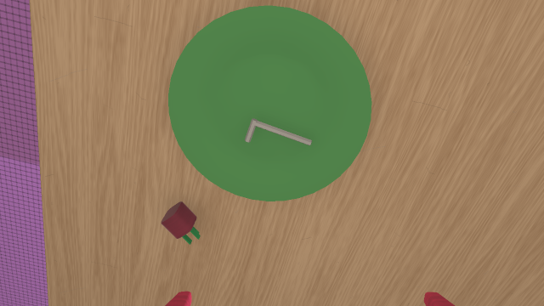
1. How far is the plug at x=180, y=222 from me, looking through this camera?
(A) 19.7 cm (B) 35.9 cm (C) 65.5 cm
B
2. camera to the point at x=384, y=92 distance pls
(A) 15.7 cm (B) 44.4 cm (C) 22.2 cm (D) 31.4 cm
D
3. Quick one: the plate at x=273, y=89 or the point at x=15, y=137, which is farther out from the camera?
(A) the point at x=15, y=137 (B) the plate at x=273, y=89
A
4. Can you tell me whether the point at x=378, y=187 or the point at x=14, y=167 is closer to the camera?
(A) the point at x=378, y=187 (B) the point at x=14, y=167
A
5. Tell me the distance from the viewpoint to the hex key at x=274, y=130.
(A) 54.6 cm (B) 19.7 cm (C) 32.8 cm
C
